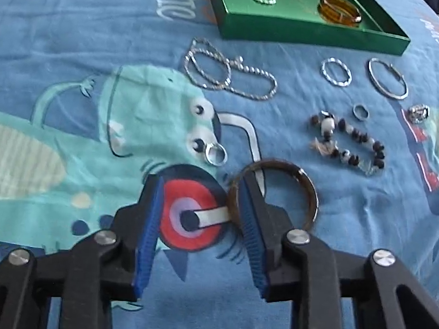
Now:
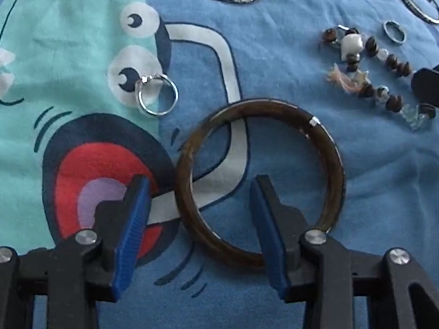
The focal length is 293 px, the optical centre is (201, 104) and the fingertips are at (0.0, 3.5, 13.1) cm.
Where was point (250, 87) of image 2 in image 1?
[266, 152]
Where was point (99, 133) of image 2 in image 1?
[182, 174]
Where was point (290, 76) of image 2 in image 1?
[288, 145]
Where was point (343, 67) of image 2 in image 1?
[321, 139]
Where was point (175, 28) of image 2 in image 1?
[223, 116]
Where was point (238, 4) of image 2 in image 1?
[259, 100]
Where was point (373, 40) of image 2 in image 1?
[343, 120]
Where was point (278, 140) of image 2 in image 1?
[281, 181]
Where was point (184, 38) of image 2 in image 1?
[228, 123]
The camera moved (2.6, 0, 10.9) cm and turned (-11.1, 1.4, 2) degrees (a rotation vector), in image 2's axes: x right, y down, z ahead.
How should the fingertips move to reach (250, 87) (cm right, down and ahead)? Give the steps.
Same point in image 1: (266, 152)
Lens distortion: small
With the camera's turn undone = (266, 152) rotated by (11.1, -1.4, -2) degrees = (258, 93)
Shift in x = 258 - 250 = 8 px, too small to triangulate
Estimated depth ≈ 14.1 cm
Right of the camera = (x - centre x) · depth / focal length = (250 - 201) · 14.1 / 293 = 2.4 cm
Down from the camera = (y - centre y) · depth / focal length = (87 - 104) · 14.1 / 293 = -0.8 cm
From the fingertips = (right, down, depth) - fingertips = (2.4, -0.8, 14.1) - (0.0, 3.5, 13.1) = (2.4, -4.3, 1.0) cm
Between the fingers? no
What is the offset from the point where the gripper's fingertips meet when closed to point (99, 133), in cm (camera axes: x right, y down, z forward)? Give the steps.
Same point in image 1: (182, 174)
Lens distortion: small
With the camera's turn undone = (182, 174) rotated by (11.1, -1.4, -2) degrees = (177, 117)
Shift in x = 177 - 99 = 78 px
Pixels from centre = 177 - 201 = -24 px
Depth = (focal length · move right - pixels from centre · move ahead) / shift = (293 · 2.6 - (-24) · 10.9) / 78 = (761.8 - (-261.6)) / 78 = 1023.4 / 78 = 13.1 cm
Right of the camera ≈ -4.8 cm
Down from the camera ≈ 1.3 cm
From the fingertips = (right, down, depth) - fingertips = (-4.8, 1.3, 13.1) - (0.0, 3.5, 13.1) = (-4.8, -2.2, 0.0) cm
Between the fingers? no
